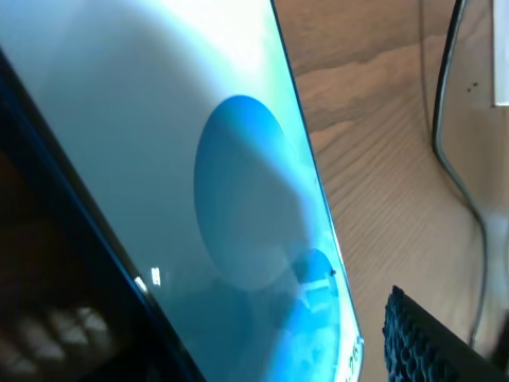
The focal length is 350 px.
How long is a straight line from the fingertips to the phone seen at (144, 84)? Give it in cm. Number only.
6.8
